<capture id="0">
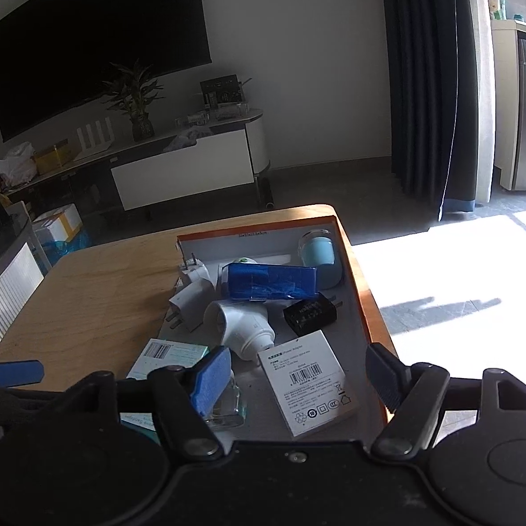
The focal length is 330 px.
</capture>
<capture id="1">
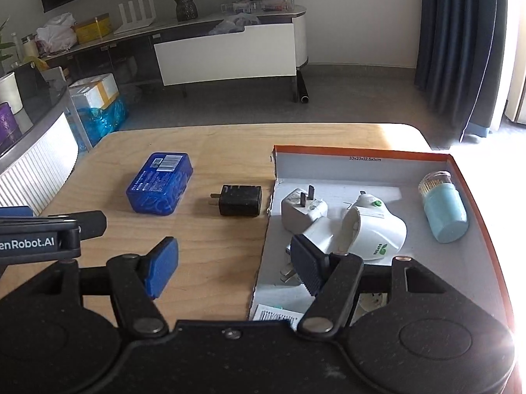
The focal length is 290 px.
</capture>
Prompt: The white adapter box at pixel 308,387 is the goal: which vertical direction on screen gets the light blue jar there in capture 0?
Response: down

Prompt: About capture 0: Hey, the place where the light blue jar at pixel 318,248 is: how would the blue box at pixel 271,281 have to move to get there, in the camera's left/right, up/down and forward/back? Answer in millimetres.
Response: 48 mm right, then 37 mm up, then 65 mm forward

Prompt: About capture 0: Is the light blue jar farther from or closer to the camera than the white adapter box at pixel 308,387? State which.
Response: farther

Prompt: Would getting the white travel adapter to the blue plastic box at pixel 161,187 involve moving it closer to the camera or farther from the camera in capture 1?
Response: farther

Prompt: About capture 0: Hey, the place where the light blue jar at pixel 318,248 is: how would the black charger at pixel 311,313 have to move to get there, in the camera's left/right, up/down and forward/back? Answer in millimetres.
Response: 9 mm right, then 69 mm up, then 40 mm forward

